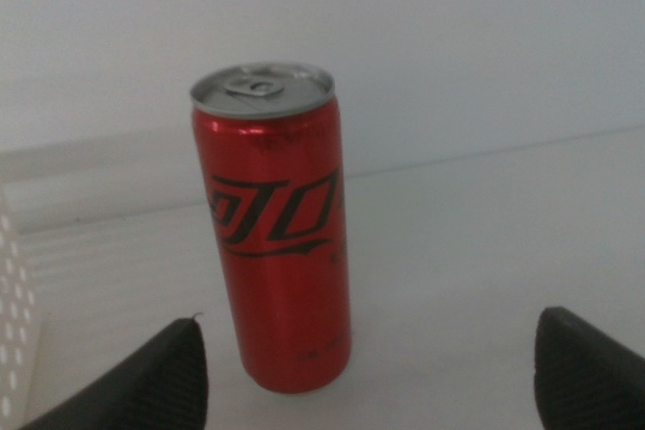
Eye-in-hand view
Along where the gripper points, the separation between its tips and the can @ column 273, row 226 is 0.085 meters.
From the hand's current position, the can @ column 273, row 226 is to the left.
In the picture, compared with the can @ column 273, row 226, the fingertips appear lower.
